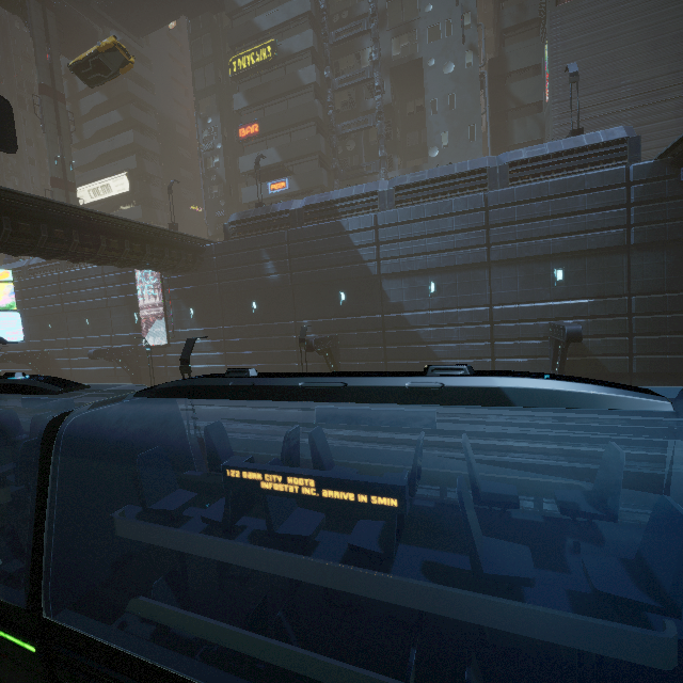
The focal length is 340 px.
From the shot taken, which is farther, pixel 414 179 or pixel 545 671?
pixel 414 179

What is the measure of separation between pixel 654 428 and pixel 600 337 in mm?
4520

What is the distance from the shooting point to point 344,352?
2156 cm

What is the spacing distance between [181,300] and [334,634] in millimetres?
25775

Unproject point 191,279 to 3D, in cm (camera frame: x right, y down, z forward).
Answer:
(-1121, -467, 2553)

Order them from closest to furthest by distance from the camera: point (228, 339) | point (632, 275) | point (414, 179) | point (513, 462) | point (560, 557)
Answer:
point (560, 557) → point (513, 462) → point (632, 275) → point (414, 179) → point (228, 339)

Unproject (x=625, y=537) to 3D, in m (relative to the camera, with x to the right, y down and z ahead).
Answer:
(3.10, 2.13, 3.72)

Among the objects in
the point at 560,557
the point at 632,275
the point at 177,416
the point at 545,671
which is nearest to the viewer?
the point at 560,557

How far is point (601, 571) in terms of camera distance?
288 cm

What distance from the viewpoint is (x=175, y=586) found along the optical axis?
4930 mm

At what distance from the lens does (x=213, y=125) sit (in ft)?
120

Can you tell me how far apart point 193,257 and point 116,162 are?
3112 cm

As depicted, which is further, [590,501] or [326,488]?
[590,501]

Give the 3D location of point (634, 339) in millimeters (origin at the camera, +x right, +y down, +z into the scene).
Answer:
(13819, -76, 16109)

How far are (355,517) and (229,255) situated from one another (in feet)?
74.3

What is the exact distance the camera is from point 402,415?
5.05m

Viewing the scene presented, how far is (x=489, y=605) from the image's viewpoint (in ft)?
8.89

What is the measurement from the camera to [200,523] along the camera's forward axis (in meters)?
4.58

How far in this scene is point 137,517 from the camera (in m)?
4.86

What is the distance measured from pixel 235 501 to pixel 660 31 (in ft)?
123

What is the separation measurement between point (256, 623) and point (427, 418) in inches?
134

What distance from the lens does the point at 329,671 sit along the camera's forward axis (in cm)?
330

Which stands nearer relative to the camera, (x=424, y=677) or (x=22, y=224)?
(x=424, y=677)
